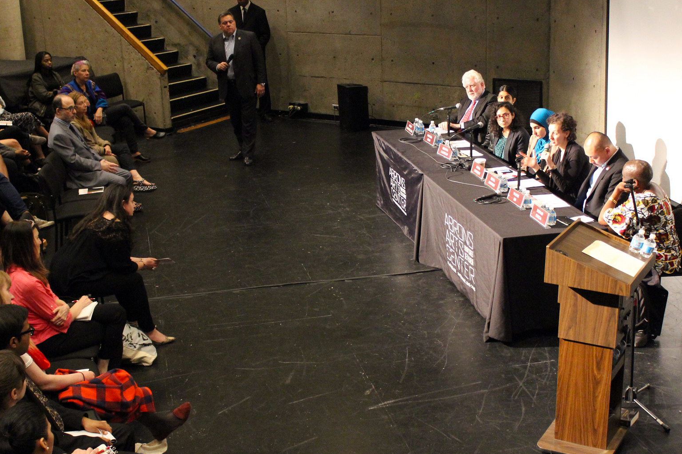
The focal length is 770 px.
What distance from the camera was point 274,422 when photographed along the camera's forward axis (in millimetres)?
3904

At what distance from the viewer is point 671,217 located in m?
4.35

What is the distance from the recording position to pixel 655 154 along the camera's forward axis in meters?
6.94

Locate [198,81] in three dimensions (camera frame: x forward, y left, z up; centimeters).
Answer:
(1137, 209, 213)

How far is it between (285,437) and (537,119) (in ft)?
11.0

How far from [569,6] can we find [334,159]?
3099 mm

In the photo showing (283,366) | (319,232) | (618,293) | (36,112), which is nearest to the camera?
(618,293)

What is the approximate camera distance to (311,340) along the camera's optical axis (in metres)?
4.70

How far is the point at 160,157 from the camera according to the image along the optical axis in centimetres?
915

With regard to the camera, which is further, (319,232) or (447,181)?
(319,232)

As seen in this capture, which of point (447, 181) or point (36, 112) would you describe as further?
point (36, 112)

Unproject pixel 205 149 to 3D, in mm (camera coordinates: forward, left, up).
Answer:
(9442, 1650, 946)

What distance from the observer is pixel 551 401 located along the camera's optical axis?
3.93 metres

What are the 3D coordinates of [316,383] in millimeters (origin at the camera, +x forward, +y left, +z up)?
(4235, 134, -862)

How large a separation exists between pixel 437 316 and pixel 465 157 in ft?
5.19

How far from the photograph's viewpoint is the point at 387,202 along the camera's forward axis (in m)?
6.91

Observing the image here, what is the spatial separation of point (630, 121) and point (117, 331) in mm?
5321

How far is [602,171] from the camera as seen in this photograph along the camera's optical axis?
4.91 metres

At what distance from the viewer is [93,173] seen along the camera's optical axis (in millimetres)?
6690

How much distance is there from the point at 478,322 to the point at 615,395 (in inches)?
51.9

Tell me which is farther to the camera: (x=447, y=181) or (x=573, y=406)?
(x=447, y=181)

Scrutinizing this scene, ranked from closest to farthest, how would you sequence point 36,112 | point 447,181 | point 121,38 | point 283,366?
point 283,366 < point 447,181 < point 36,112 < point 121,38

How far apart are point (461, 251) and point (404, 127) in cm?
538
